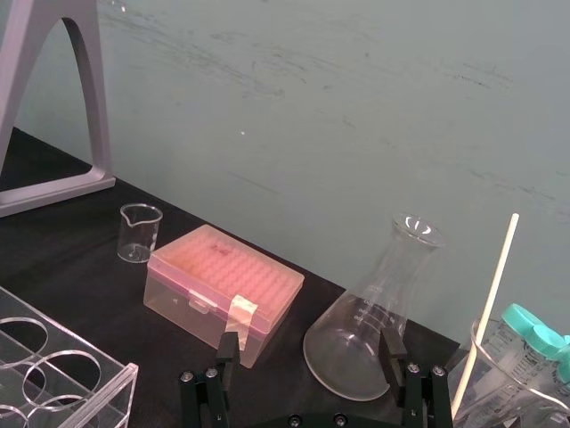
**Question:** What's the length of the vector from the point at (295, 104) to the capped vials located at (533, 333)? Tell me briefly. Not visible? Then just say "unknown".
**Answer:** 514 millimeters or so.

**Question:** At what distance from the camera does the thin pale stick appear? Tell me briefly. Not visible? Then just say "unknown".
**Answer:** About 280 millimeters.

**Question:** How far is it from the flask located at (361, 331) over to the point at (515, 164)? Tell me briefly. Not visible? Then just say "unknown".
**Answer:** That's roughly 453 millimeters.

